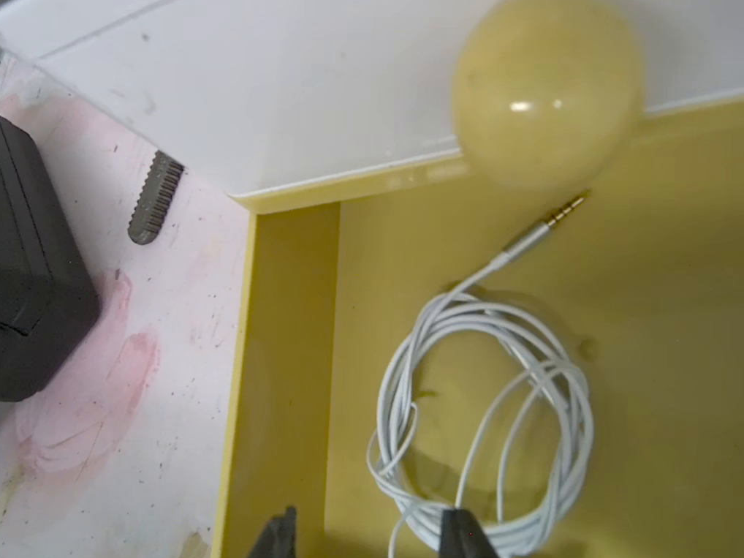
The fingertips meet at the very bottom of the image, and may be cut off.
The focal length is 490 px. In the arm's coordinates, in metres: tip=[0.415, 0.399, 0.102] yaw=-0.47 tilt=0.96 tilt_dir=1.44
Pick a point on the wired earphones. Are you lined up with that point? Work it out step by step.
Wired earphones: at (530, 532)
Where the gripper would land if lowered vertically: (469, 521)
Error right in the image ≈ 0.020 m
Error up in the image ≈ -0.002 m
Image right, in the arm's axes = (cos(yaw), sin(yaw)) = (cos(-0.47), sin(-0.47)) = (0.892, -0.453)
Image up, in the arm's axes = (-sin(yaw), cos(yaw)) = (0.453, 0.892)
Move = error right × image right + error up × image up = 0.020 × (0.892, -0.453) + (-0.002) × (0.453, 0.892) = (0.017, -0.011) m
Target = tip + move = (0.415, 0.399) + (0.017, -0.011) = (0.432, 0.388) m
Distance to move = √(0.017² + (-0.011)²) = 0.02025 m
Lined up (within 0.02 m)? 0.02025 ≥ 0.02, so no
